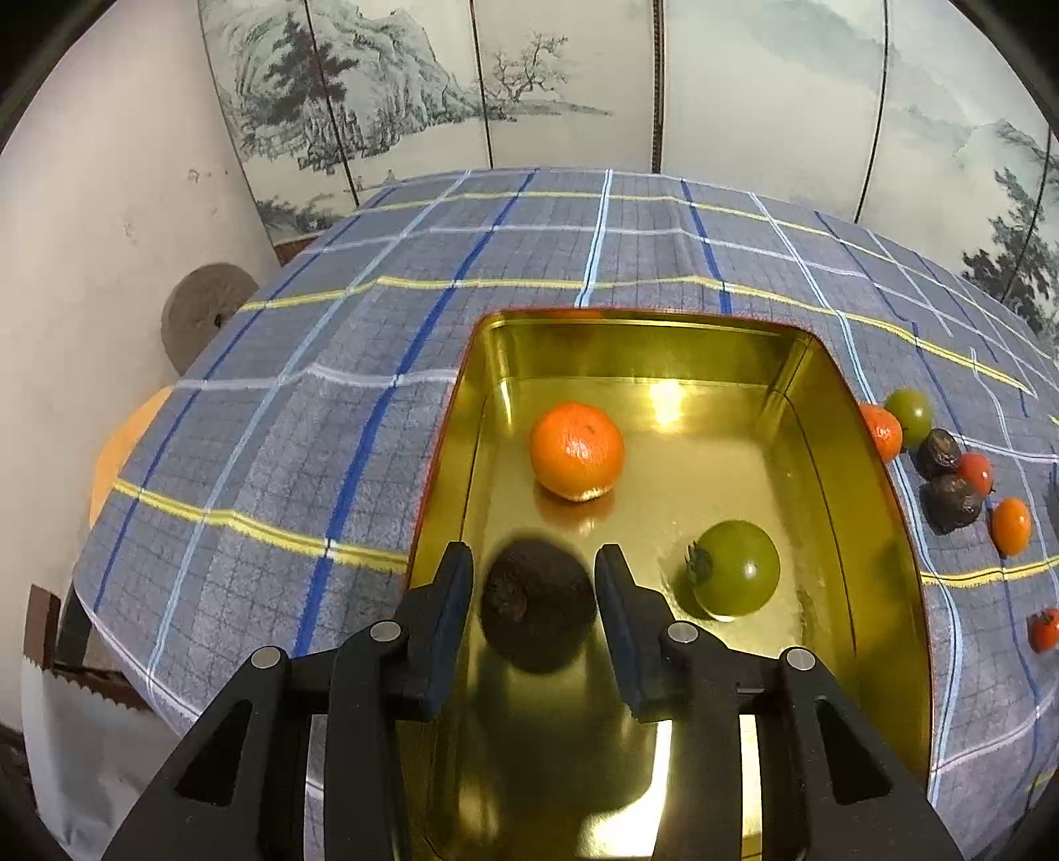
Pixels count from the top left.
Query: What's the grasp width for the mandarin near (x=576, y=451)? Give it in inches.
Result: Just about 1.6 inches.
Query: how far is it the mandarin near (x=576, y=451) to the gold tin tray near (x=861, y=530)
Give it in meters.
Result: About 0.132 meters.
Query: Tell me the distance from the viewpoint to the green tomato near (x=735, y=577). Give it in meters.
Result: It's 0.122 meters away.
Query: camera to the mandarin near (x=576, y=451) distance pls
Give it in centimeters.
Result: The mandarin near (x=576, y=451) sits about 15.7 centimeters away.
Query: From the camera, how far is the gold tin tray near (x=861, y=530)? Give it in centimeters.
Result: Roughly 13.0 centimeters from the viewpoint.
